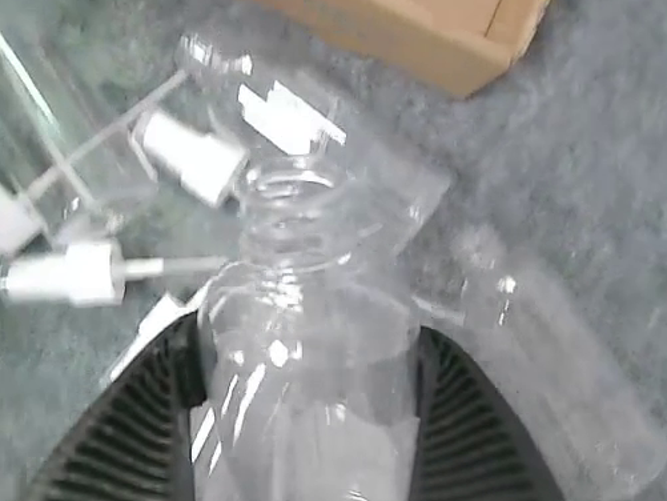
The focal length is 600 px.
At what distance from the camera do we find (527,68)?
0.259m

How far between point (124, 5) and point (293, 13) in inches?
2.72

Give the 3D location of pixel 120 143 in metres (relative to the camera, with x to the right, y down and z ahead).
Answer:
(-0.086, -0.043, 0.244)

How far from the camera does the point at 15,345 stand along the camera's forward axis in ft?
0.792

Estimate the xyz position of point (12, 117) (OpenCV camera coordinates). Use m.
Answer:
(-0.128, -0.053, 0.242)

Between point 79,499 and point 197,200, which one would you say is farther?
point 197,200

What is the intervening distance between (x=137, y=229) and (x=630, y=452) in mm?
231

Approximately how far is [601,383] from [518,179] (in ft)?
0.314

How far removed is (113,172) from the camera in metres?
0.243

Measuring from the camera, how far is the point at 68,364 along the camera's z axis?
0.242 meters

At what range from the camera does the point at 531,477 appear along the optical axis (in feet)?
0.293

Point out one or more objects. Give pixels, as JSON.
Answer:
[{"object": "clear bottle", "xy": [298, 364]}]

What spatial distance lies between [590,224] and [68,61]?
0.751 ft

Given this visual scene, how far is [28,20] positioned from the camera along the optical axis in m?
0.243

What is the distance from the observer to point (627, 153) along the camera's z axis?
26.2 cm

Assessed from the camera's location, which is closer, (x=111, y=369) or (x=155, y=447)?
(x=155, y=447)

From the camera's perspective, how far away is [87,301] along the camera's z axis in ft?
0.751
